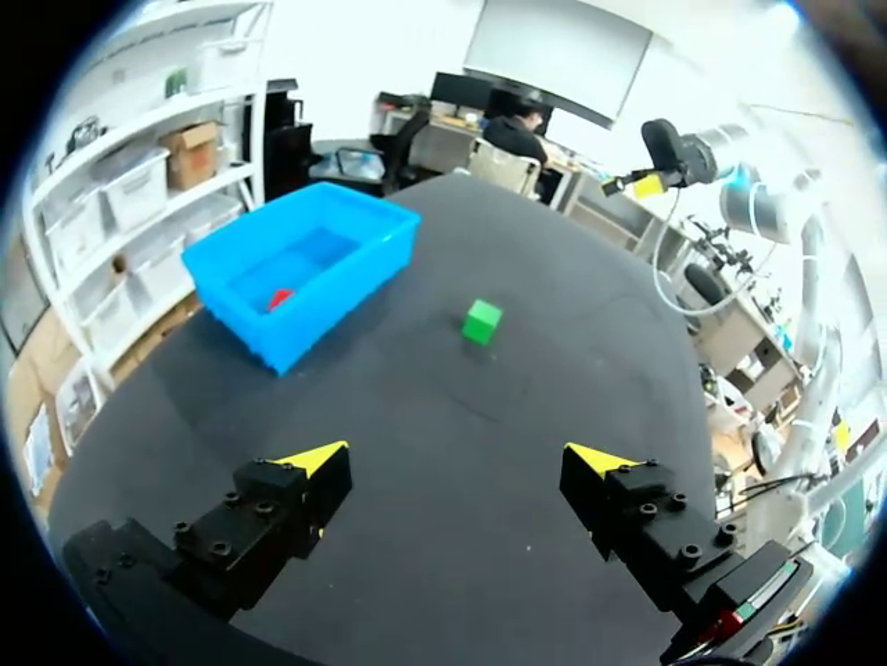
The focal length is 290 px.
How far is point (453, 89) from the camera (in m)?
2.076
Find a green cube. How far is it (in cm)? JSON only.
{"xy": [481, 319], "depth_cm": 29.1}
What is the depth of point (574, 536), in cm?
18.9
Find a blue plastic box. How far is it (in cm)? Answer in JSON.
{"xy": [327, 242], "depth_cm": 35.7}
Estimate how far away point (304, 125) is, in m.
1.116
